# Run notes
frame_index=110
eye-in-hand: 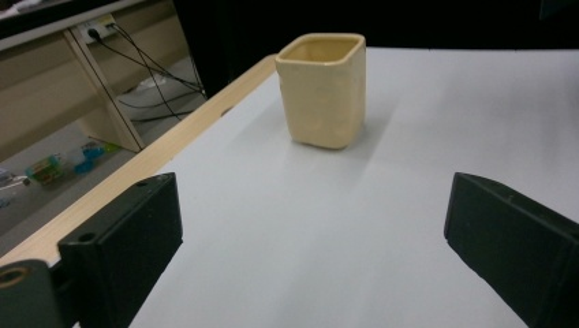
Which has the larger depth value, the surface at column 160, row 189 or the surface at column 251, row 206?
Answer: the surface at column 251, row 206
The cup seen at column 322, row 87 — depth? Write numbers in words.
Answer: thirty centimetres
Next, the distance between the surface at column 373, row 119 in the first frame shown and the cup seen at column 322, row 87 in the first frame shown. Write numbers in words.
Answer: twelve centimetres
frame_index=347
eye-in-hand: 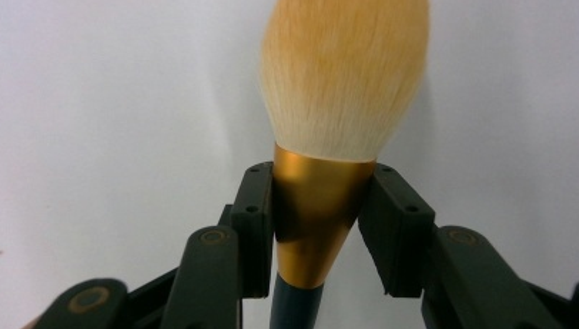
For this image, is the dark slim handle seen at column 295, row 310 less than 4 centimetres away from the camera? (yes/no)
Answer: no
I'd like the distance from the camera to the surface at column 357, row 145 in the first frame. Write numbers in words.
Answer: thirty-six centimetres
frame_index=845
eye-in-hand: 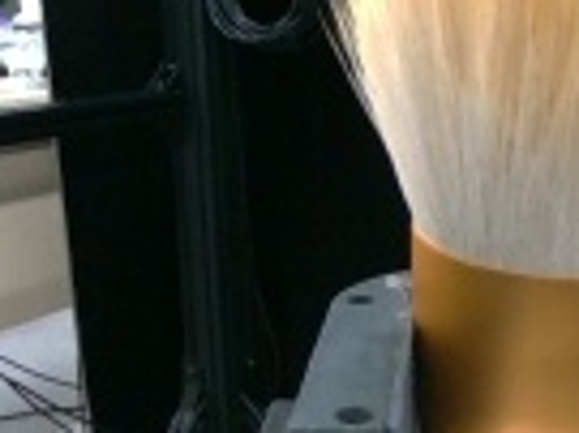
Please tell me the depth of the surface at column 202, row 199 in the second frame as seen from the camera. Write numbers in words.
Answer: fourteen centimetres
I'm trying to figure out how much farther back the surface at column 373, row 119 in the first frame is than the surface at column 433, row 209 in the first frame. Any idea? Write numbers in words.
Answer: twelve centimetres
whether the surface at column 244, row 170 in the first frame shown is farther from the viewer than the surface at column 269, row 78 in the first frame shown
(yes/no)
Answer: no
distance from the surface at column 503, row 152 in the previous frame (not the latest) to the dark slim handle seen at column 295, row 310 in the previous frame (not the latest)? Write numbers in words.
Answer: ten centimetres
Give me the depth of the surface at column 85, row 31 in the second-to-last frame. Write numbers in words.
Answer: thirteen centimetres
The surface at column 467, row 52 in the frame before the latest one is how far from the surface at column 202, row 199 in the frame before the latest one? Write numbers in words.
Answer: twelve centimetres
